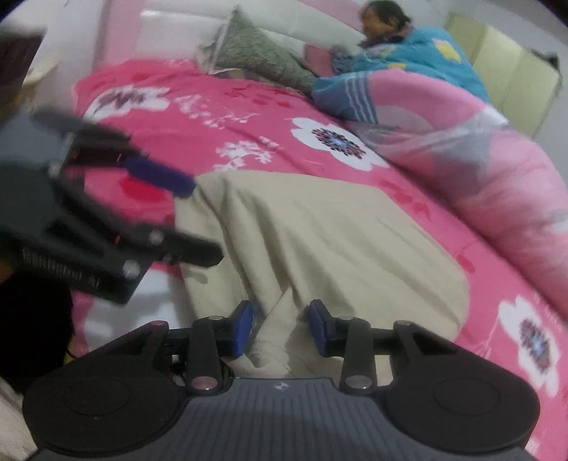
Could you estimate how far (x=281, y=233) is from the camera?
0.579 ft

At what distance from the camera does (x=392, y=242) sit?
24.1 cm

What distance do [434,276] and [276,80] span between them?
792mm

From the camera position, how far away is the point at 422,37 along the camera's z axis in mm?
591

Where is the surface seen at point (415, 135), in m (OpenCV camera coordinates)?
(0.308, -0.257, 0.521)

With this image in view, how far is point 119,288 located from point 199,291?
0.067 m

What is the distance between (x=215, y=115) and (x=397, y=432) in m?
0.526

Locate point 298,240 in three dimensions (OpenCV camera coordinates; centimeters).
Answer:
(1.1, -0.4, 17.7)

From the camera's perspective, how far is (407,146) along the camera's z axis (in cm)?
53.6

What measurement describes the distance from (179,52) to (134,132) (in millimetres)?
664

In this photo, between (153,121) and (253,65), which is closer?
(153,121)

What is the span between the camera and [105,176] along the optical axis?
23.6 cm

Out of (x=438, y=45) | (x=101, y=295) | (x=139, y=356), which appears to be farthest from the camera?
(x=438, y=45)

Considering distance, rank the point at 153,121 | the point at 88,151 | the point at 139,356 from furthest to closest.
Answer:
1. the point at 153,121
2. the point at 88,151
3. the point at 139,356

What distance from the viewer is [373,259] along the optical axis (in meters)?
0.217

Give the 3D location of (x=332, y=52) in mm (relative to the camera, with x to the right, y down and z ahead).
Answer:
(238, -920, 997)

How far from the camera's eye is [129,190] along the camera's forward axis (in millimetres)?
230

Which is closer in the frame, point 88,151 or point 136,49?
point 88,151

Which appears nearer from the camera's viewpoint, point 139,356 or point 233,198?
point 139,356

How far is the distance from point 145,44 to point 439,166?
37.29 inches

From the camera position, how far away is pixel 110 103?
368 mm

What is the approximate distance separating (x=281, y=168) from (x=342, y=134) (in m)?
0.340

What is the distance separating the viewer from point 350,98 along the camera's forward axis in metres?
0.617
